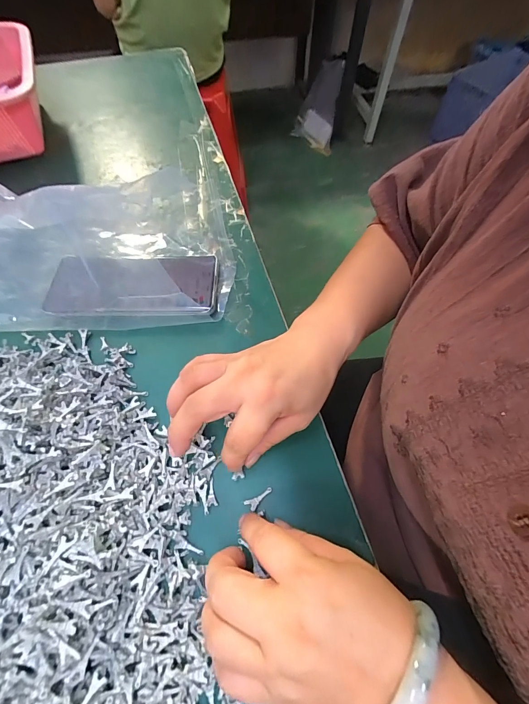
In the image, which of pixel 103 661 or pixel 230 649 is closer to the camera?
pixel 230 649

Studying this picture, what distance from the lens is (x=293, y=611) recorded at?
149mm

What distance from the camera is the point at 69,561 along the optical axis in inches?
7.64

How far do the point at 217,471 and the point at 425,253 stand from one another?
23.8 cm

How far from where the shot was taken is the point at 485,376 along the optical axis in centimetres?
16.4

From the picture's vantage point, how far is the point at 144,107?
49.9 centimetres

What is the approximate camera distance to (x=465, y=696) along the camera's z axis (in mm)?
137

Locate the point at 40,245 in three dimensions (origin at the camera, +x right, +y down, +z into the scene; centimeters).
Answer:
(-23.5, -11.2, 34.1)

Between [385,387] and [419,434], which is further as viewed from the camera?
[385,387]

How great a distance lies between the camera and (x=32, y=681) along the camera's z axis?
0.586ft

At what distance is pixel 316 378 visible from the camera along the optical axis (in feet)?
0.733

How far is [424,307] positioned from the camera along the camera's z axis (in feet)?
0.687

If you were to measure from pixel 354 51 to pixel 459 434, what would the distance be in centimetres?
216.5

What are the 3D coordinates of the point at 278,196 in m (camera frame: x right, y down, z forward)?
(0.067, -0.739, 1.528)

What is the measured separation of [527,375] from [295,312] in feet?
3.516

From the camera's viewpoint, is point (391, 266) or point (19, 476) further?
point (391, 266)

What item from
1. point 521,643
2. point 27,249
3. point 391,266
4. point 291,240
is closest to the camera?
point 521,643

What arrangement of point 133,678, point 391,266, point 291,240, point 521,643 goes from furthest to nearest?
point 291,240, point 391,266, point 133,678, point 521,643

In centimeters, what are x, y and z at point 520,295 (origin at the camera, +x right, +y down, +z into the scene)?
(13.0, -2.9, 16.0)

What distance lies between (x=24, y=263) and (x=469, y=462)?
43.2cm

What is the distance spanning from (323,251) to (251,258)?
113.0 cm

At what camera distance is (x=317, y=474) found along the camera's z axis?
25.0cm

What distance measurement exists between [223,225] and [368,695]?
0.397 m
